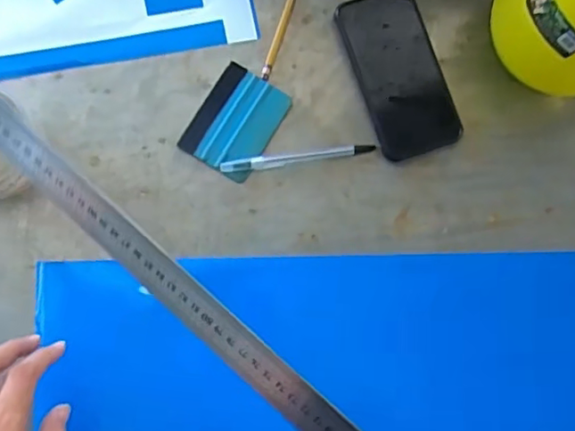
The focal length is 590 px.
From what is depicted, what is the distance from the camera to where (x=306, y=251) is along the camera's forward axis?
553 mm

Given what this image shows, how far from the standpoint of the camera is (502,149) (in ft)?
1.924

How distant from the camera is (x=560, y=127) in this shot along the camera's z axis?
0.596 meters

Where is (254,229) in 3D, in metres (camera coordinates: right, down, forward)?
(-0.031, 0.013, 0.552)

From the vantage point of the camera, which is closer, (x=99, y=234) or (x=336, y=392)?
(x=99, y=234)

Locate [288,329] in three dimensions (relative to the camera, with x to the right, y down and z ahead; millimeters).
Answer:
(1, 183, 954)

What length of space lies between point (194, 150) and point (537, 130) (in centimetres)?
33.9

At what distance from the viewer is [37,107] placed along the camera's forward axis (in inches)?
21.18

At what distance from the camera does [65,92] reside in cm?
54.4

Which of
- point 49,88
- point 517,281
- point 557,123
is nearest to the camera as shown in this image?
point 49,88

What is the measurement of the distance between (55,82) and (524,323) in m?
0.698

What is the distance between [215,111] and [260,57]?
7.0cm

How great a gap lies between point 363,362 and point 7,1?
0.711 m

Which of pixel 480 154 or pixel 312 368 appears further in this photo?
pixel 312 368

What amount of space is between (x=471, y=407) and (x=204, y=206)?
0.588 meters

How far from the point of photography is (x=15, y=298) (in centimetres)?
52.3

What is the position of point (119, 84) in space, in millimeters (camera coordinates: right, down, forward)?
(-158, -123, 553)

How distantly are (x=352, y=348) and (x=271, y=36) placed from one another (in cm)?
55.7

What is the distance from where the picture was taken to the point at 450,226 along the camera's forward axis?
1.864 ft

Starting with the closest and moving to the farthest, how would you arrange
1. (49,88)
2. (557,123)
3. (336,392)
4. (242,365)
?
(242,365), (49,88), (557,123), (336,392)

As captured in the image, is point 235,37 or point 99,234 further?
point 235,37

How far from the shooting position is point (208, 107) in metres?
0.559

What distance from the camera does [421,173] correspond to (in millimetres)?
572
